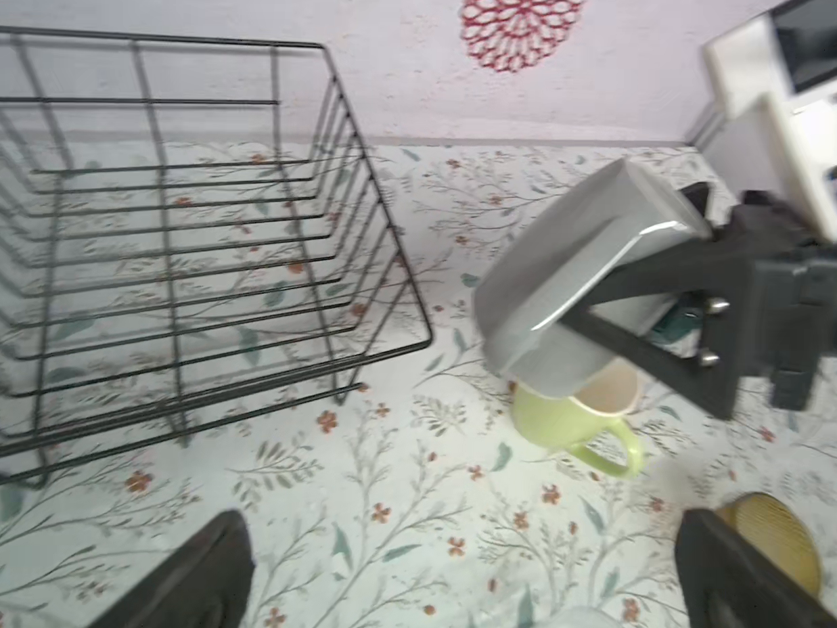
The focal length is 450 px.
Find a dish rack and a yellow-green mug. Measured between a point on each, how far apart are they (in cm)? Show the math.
Dish rack: pixel (136, 273), depth: about 39.4 cm
Yellow-green mug: pixel (555, 422), depth: about 36.3 cm
Gap across the image: about 37.4 cm
Depth gap = 39.4 - 36.3 = 3.1 cm
Total distance = sqrt(gap across the image^2 + depth gap^2) = sqrt(37.4^2 + 3.1^2) = 37.5 cm
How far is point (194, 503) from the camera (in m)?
0.32
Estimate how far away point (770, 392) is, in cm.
18.3
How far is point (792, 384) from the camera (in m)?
0.18
